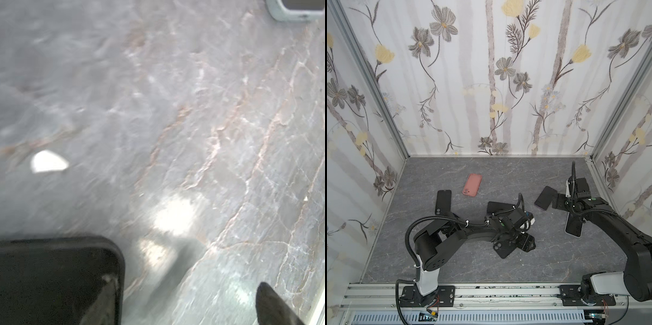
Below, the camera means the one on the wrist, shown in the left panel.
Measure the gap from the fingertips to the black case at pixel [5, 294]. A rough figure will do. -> 7 centimeters.
